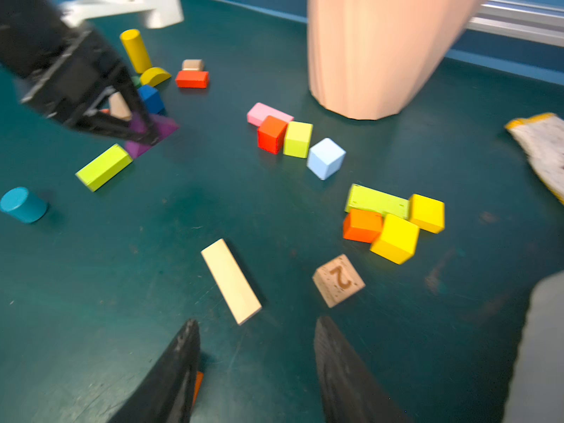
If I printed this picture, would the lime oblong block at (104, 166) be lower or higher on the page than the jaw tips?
Higher

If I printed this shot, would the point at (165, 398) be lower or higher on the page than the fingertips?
Lower

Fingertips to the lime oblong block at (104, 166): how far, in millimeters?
Approx. 308 millimeters

